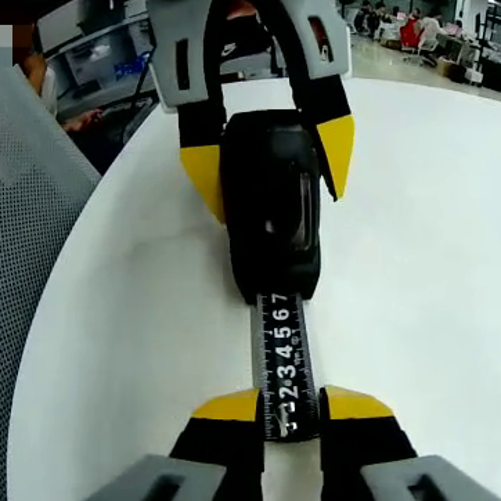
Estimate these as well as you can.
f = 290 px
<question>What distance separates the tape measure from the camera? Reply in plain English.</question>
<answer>It's roughly 12.8cm from the lens.</answer>
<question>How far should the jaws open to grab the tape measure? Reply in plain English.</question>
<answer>Maybe 2.4cm.</answer>
